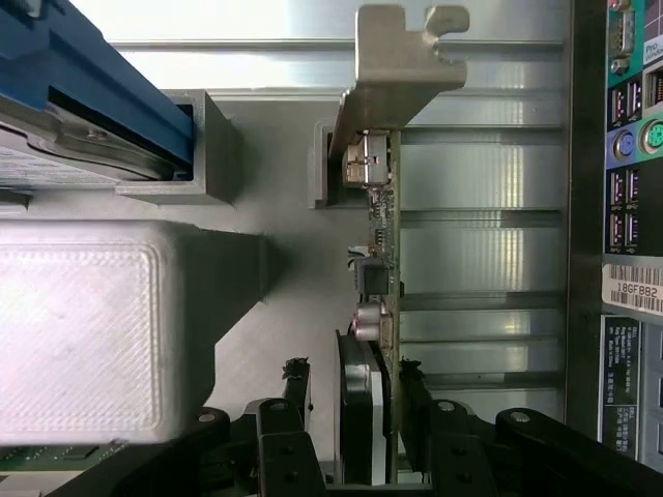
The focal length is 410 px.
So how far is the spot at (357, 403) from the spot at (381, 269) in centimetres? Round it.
4 cm

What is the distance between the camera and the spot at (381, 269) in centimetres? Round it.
12 cm

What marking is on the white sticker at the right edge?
A barcode with printed characters

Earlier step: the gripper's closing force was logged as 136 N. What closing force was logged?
136 N

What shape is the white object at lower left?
Boxy with rounded corners

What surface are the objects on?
They are on a plain grey surface with metal rails beside it.

